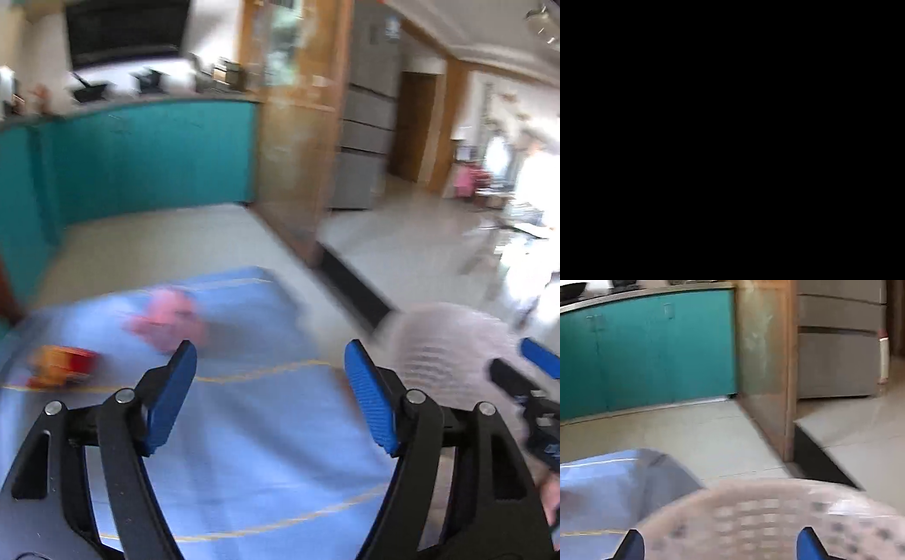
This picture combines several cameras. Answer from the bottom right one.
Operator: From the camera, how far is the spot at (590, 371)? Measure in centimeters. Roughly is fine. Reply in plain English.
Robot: Measured from the camera, the spot at (590, 371) is 162 cm away.
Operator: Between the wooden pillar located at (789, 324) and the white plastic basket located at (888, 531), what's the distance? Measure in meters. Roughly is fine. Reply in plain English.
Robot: The wooden pillar located at (789, 324) and the white plastic basket located at (888, 531) sit about 0.87 m from each other.
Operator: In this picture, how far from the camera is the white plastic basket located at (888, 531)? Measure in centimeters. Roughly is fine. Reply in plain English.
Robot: The distance from the camera to the white plastic basket located at (888, 531) is 22 cm.
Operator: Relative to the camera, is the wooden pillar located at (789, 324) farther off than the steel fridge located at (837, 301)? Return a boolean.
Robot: False
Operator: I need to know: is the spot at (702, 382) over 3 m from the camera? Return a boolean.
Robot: False
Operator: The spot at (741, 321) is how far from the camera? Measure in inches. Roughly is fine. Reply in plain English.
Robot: From the viewpoint of this photo, the spot at (741, 321) is 63 in away.
